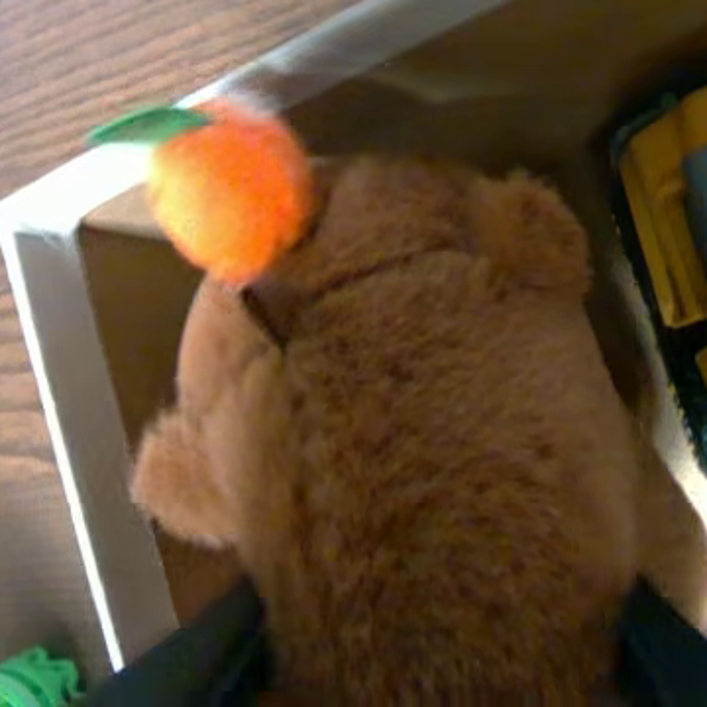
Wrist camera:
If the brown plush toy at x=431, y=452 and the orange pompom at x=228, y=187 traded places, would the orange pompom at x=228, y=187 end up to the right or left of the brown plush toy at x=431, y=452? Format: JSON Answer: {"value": "right"}
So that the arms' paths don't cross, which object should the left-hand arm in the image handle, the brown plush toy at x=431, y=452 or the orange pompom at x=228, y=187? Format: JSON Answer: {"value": "the orange pompom"}
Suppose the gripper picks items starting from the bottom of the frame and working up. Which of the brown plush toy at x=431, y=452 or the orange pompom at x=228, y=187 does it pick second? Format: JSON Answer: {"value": "the orange pompom"}
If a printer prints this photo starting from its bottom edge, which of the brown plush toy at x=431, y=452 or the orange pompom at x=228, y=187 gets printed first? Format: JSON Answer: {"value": "the brown plush toy"}
